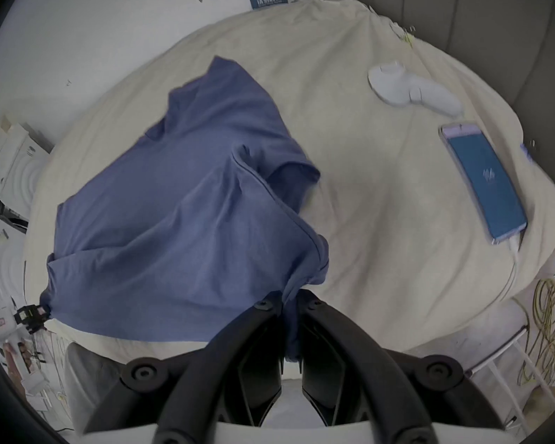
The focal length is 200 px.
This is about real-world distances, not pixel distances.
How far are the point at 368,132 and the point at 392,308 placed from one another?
17.7 centimetres

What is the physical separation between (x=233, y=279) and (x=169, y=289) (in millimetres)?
84

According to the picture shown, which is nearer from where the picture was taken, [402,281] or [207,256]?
[402,281]

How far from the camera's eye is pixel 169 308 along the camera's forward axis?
186 mm

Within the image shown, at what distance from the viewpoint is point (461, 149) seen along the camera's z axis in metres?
0.149

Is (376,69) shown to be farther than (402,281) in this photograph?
Yes

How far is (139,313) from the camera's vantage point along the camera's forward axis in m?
0.190

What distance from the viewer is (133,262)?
209 millimetres

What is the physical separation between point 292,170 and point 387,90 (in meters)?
0.167

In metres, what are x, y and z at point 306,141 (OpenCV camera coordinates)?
(0.031, -0.087, 0.202)

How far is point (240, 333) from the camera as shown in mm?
69

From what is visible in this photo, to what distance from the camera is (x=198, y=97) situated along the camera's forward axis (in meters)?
0.267

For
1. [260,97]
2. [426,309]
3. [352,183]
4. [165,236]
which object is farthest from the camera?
[260,97]

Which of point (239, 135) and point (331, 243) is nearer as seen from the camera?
point (331, 243)

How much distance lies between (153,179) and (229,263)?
0.598ft

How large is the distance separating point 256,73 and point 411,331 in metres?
0.394

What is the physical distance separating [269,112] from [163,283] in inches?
9.26

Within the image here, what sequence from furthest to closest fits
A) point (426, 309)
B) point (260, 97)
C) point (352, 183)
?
point (260, 97) > point (352, 183) > point (426, 309)

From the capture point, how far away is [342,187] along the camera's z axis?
0.177 meters

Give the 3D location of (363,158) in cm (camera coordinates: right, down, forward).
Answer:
(8.5, -6.3, 18.0)

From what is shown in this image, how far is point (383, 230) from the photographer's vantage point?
155 millimetres

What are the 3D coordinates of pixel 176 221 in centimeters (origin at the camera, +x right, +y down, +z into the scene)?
(-11.1, 0.1, 20.2)

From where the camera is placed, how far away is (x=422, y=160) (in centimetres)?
16.3
